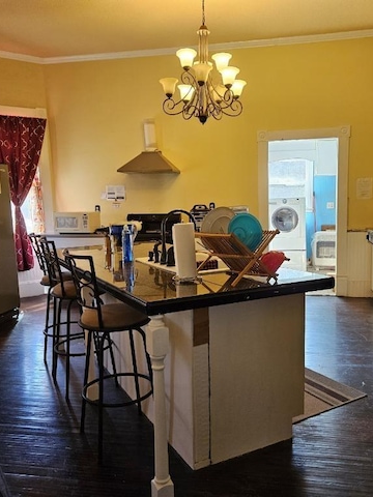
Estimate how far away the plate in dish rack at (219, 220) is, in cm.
220.7
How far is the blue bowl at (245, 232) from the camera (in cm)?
207.4
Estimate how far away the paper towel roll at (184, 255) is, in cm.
203.5
